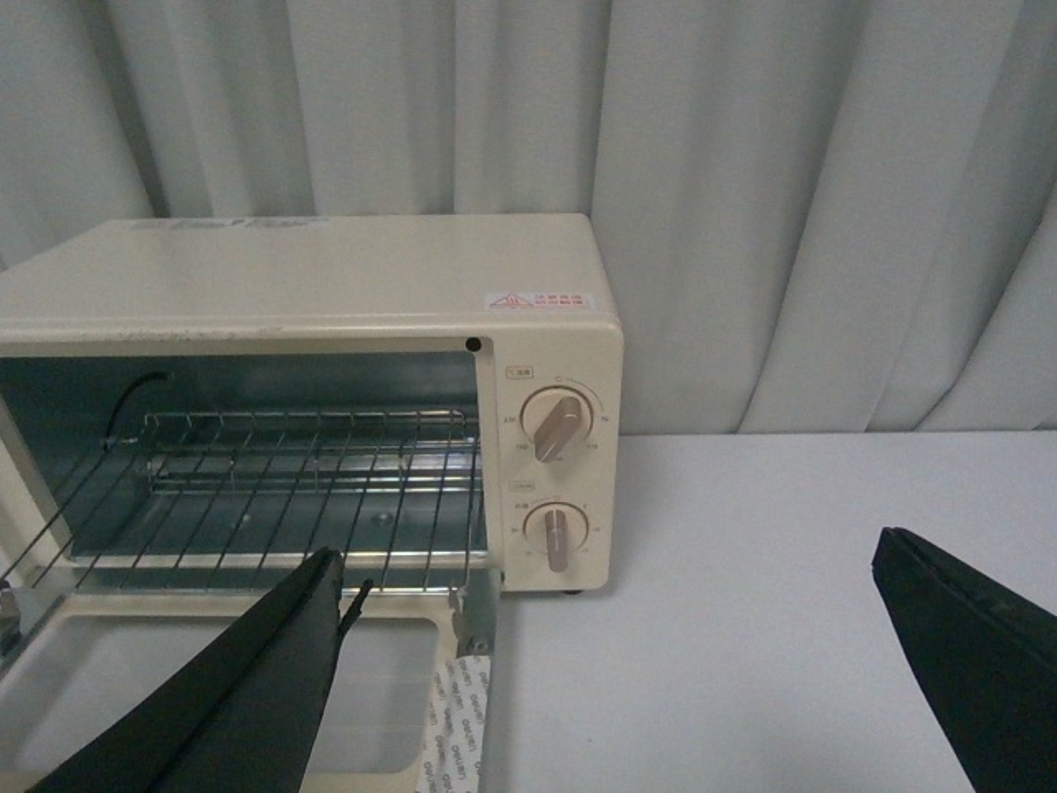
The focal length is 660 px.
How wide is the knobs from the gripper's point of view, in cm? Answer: My estimate is 3.5 cm.
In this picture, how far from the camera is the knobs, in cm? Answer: The knobs sits about 32.6 cm away.
